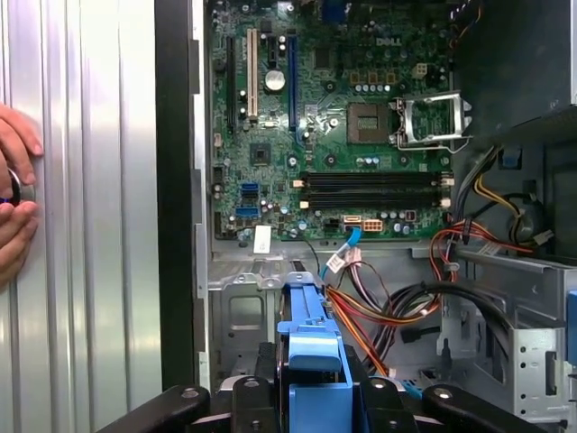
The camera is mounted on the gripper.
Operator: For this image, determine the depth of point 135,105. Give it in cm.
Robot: About 37.3 centimetres.
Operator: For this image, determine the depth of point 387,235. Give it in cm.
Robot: About 36.5 centimetres.
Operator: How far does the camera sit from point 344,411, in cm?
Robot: About 11.5 centimetres.
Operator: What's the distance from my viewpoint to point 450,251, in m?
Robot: About 0.353 metres.
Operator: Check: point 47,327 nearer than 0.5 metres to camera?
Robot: Yes.
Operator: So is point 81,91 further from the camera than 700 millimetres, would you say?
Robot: No.
